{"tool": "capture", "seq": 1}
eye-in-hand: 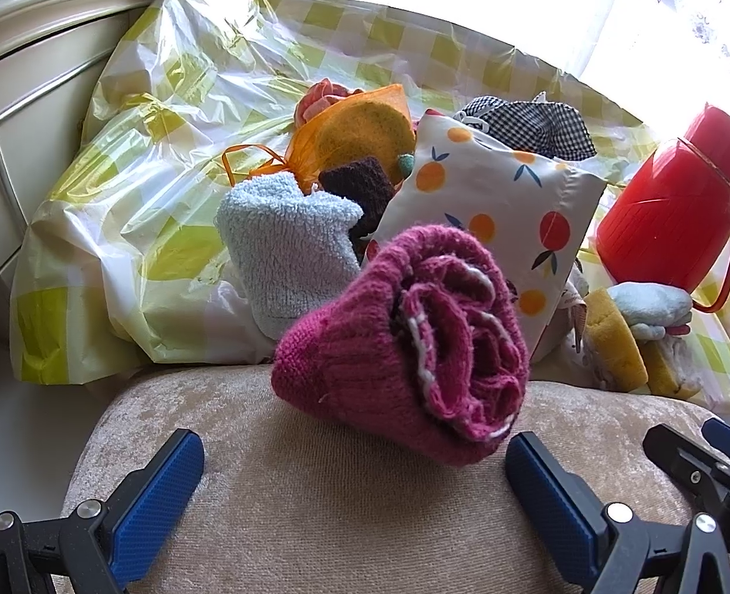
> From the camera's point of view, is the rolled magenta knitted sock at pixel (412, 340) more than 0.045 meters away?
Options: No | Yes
Yes
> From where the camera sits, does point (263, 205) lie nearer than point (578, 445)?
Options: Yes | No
No
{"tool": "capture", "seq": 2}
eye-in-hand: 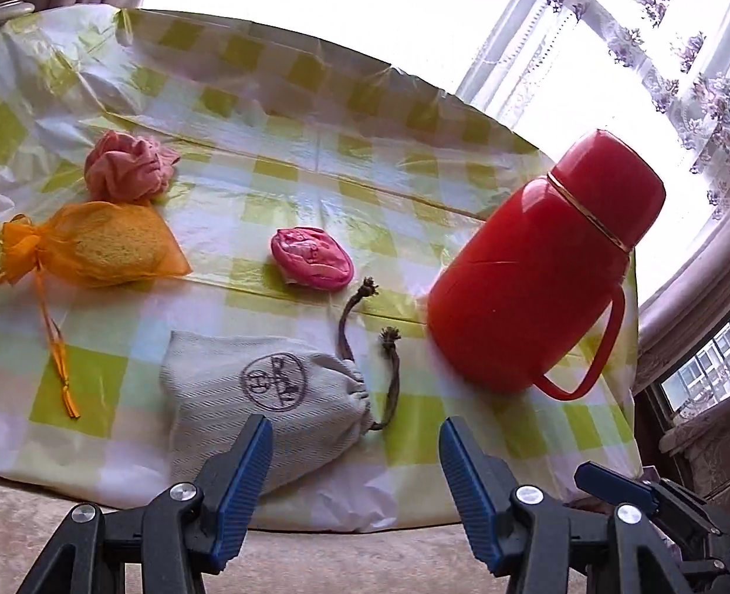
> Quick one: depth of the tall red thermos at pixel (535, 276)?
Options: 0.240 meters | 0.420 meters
0.240 meters
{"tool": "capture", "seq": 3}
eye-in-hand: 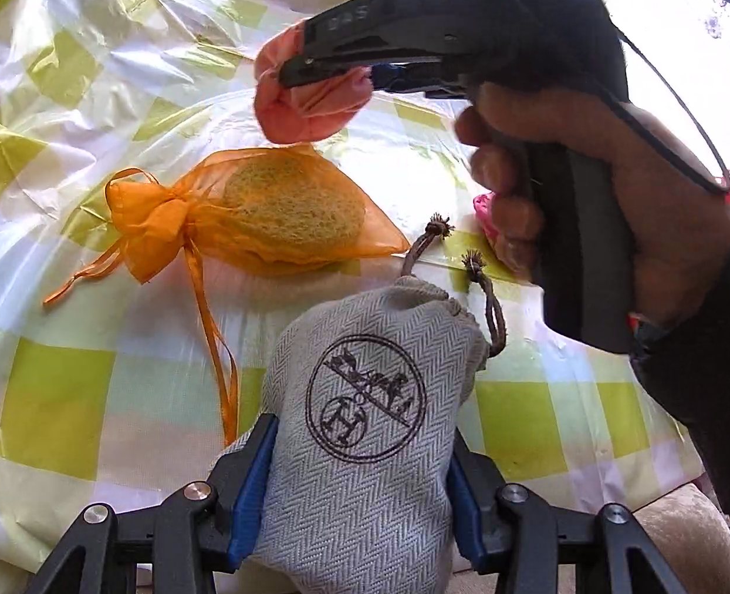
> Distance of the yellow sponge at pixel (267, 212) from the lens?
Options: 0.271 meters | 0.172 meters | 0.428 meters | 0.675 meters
0.172 meters
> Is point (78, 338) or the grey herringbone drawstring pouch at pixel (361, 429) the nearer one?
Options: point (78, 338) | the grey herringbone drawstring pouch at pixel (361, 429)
the grey herringbone drawstring pouch at pixel (361, 429)
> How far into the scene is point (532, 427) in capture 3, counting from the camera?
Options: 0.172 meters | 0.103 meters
0.172 meters
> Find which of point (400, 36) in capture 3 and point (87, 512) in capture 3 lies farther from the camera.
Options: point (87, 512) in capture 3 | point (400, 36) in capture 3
point (400, 36) in capture 3
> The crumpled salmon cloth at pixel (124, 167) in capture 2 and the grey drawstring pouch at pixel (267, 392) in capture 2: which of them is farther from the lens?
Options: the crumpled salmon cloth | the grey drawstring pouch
the crumpled salmon cloth
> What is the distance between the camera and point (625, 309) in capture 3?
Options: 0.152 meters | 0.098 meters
0.098 meters
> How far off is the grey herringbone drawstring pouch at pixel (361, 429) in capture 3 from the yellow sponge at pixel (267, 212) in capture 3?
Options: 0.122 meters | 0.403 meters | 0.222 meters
0.122 meters
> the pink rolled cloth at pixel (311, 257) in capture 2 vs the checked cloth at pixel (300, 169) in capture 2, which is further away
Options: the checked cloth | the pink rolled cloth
the checked cloth
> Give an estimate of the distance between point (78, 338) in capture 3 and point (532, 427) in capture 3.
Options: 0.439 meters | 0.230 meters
0.230 meters
